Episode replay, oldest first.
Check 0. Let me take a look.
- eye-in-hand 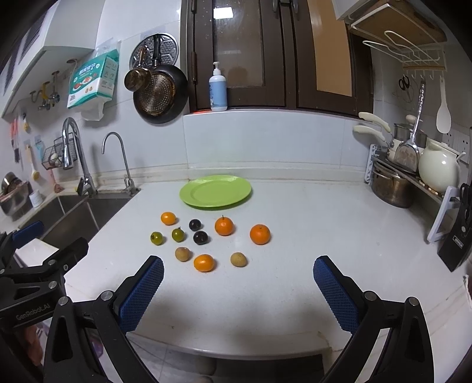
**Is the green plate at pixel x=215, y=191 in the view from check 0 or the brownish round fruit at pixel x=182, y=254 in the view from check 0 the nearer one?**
The brownish round fruit

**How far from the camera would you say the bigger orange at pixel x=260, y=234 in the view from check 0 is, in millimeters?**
347 mm

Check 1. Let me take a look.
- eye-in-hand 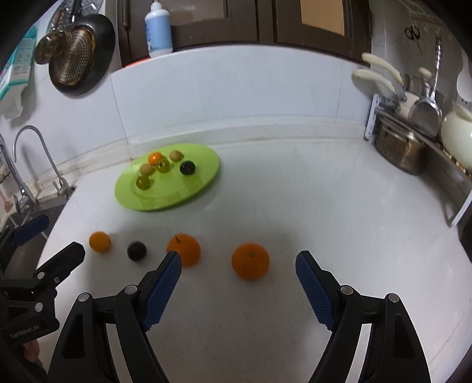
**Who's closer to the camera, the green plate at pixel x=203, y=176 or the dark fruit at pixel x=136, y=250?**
The dark fruit

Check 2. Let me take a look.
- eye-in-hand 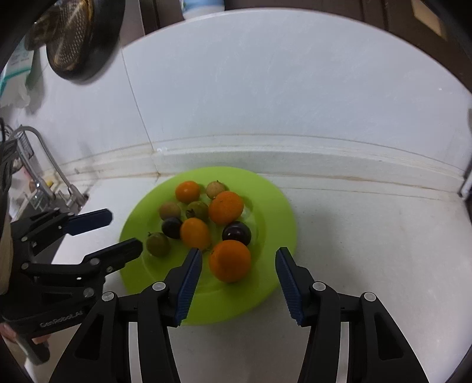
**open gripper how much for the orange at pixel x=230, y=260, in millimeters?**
37 mm

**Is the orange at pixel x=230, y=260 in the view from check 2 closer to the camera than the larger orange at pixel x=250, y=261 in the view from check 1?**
Yes

